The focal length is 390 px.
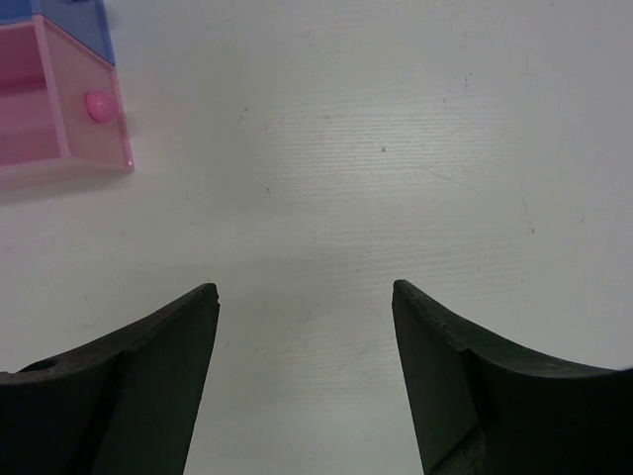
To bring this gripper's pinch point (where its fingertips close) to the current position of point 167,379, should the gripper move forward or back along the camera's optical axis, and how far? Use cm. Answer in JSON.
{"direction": "back", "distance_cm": 4.9}

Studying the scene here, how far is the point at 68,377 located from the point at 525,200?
0.296 metres

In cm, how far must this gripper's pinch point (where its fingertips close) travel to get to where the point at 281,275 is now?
13.9

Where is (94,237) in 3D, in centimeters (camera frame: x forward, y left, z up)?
(28.3, 16.3, 0.2)

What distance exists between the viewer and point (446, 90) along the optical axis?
0.907 feet

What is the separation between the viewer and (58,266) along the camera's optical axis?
285mm

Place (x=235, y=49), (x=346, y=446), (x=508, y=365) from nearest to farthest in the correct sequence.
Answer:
(x=508, y=365) → (x=235, y=49) → (x=346, y=446)

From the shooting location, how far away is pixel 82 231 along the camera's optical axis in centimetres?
28.3

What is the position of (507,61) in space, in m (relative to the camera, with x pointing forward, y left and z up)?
(0.275, -0.135, 0.127)

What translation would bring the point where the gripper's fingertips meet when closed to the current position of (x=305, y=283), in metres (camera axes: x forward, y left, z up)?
(0.138, 0.005, -0.012)

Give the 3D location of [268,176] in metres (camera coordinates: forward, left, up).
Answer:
(0.280, 0.036, 0.046)

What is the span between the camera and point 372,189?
0.282 metres

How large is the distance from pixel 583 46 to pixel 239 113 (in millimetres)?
249

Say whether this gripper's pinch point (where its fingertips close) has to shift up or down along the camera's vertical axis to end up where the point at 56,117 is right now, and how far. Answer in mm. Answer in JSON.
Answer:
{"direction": "up", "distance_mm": 83}

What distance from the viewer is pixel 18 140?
27.4cm

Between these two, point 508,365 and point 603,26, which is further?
point 603,26

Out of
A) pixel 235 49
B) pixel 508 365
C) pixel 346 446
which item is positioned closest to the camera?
pixel 508 365

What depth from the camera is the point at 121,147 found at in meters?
0.268

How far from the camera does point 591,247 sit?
286 mm

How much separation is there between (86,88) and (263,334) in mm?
197

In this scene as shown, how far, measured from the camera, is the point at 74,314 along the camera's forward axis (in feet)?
0.943

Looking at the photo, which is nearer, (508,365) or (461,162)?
(508,365)

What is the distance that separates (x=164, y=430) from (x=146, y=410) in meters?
0.013

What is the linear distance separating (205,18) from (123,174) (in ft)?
0.409

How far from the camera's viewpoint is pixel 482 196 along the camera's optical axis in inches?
11.13

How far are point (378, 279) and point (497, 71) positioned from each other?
0.171 m

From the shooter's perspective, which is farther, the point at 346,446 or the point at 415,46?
the point at 346,446
